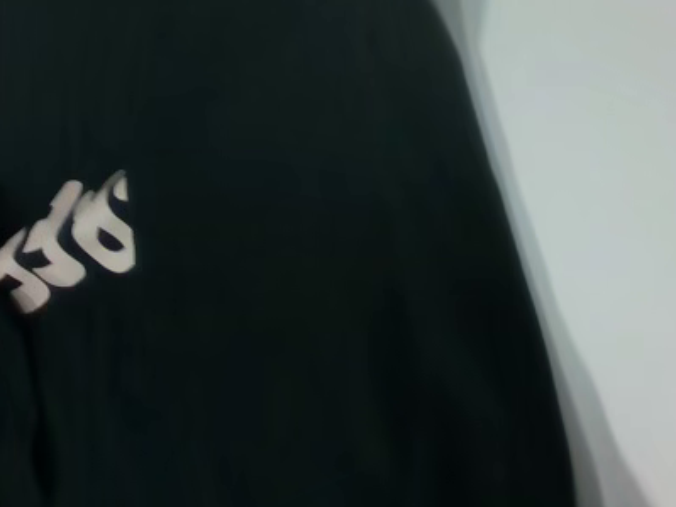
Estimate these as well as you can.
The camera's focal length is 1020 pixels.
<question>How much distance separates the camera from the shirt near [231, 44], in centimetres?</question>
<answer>35.6 cm.</answer>
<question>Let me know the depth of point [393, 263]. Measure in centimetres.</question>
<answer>29.1 cm.</answer>
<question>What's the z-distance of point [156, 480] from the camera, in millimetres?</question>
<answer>364 mm.</answer>
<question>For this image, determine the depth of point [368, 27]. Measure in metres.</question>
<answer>0.306 m.</answer>
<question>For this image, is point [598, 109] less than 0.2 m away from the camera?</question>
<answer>No.</answer>
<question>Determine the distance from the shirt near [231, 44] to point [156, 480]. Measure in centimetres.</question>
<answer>15.5 cm.</answer>
